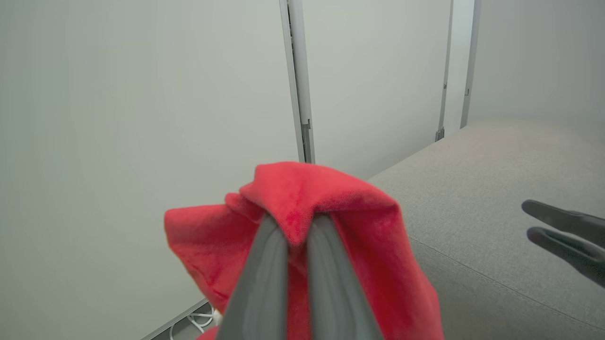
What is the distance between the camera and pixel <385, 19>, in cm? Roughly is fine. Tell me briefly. Roughly 88cm.
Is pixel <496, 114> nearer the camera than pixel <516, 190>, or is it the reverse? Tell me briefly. It looks like pixel <516, 190> is nearer.
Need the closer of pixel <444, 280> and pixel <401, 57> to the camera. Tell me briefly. Should be pixel <444, 280>.
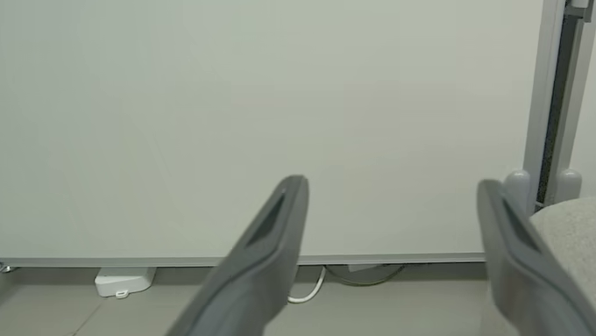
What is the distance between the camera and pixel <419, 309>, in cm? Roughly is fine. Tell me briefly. Roughly 72cm.
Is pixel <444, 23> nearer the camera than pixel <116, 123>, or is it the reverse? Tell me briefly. It looks like pixel <444, 23> is nearer.
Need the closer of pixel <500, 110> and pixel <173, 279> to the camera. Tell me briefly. Should be pixel <500, 110>.
